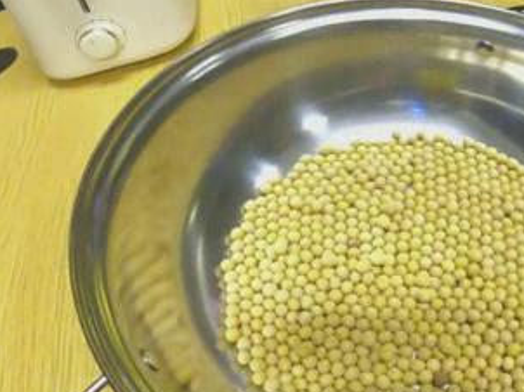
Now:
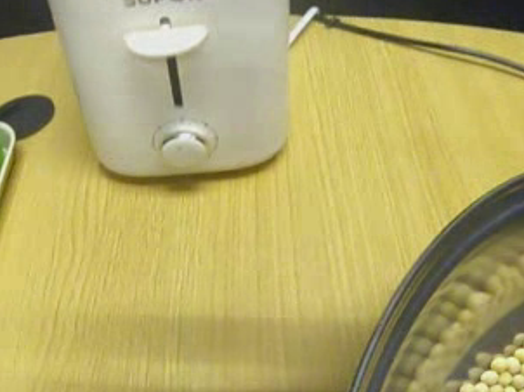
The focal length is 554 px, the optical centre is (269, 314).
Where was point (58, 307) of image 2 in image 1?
[10, 179]
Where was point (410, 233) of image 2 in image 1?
hidden
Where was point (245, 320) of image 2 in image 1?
hidden
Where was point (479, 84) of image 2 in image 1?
out of view
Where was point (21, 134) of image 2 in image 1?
out of view
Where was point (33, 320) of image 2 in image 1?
out of view
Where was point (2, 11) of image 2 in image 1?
out of view
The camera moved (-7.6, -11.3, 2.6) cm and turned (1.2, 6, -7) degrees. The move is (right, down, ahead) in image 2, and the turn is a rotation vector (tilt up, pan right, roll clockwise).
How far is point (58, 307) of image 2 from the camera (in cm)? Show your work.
Same point in image 1: (10, 179)
Lens distortion: too large to triangulate
Depth by eye ≈ 28.7 cm
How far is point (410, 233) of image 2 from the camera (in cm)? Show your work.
Same point in image 1: hidden, so can't triangulate
Depth by eye ≈ 31.8 cm
